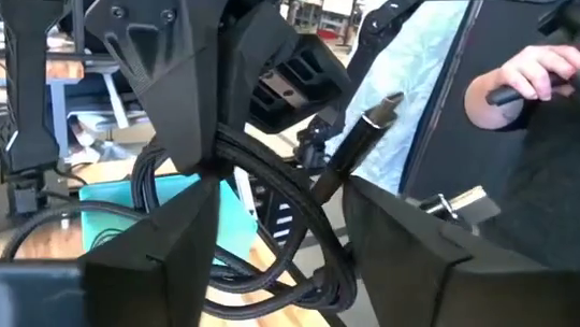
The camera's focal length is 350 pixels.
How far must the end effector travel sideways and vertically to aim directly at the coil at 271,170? left 0.4 cm, up 0.7 cm
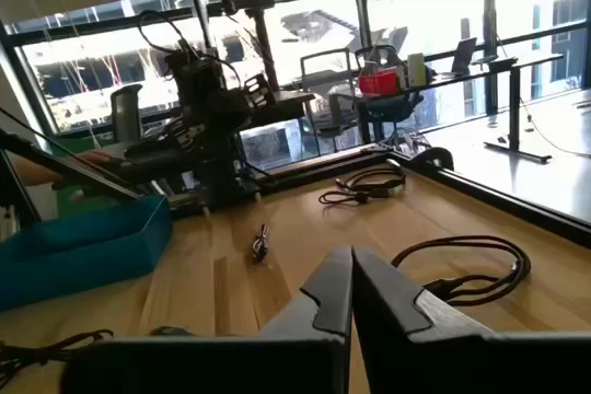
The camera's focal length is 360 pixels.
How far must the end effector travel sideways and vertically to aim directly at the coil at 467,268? right 15.5 cm, down 15.9 cm
